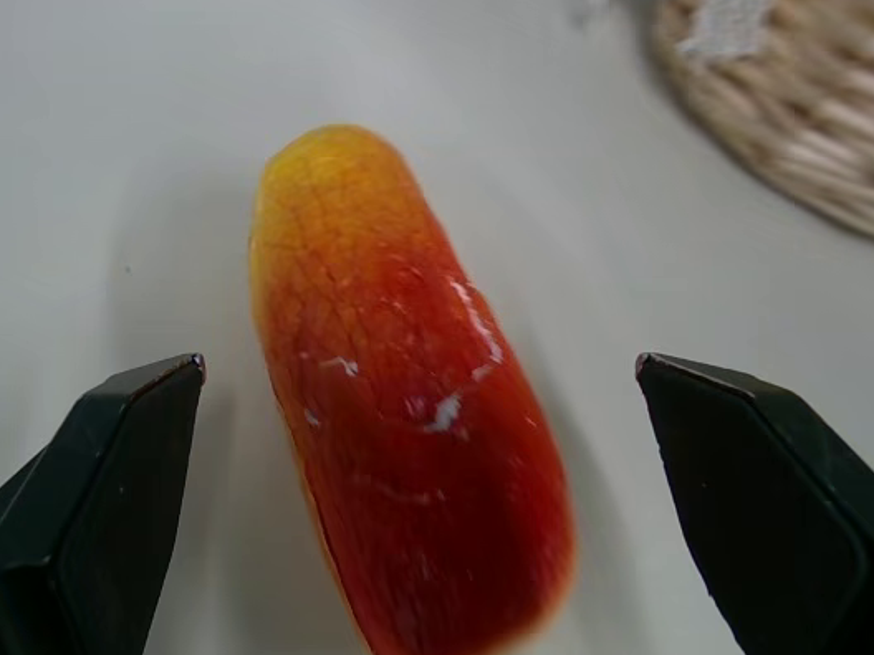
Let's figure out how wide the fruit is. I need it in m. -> The breadth of the fruit is about 0.041 m.
